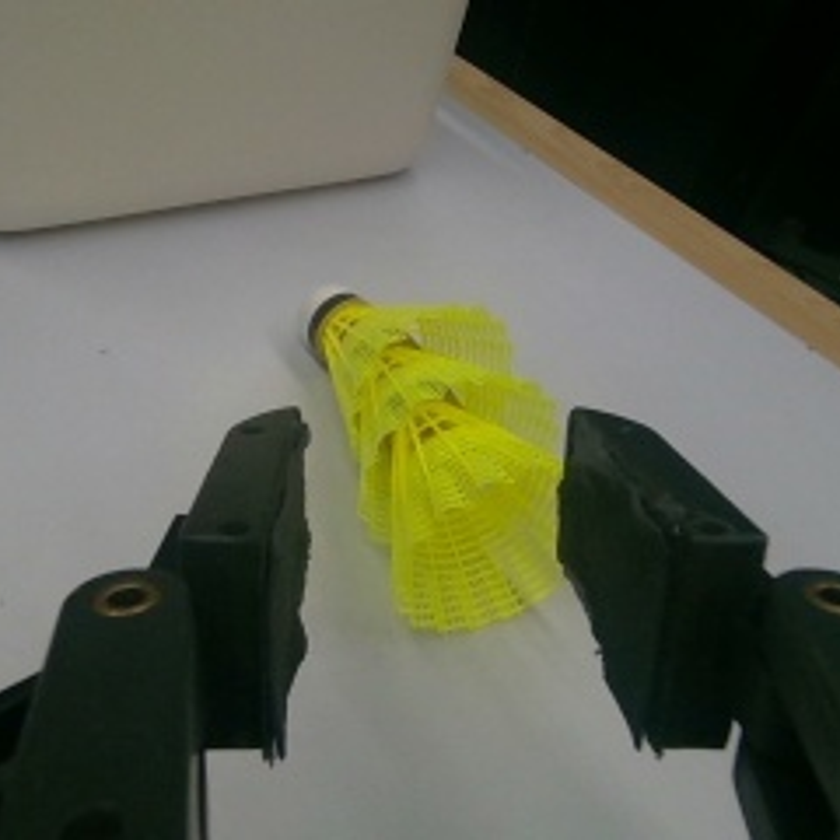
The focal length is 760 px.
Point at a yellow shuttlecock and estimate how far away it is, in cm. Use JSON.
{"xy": [442, 460], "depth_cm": 20.6}
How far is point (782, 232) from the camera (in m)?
1.505
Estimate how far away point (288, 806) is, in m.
0.178
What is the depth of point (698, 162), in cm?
137.5
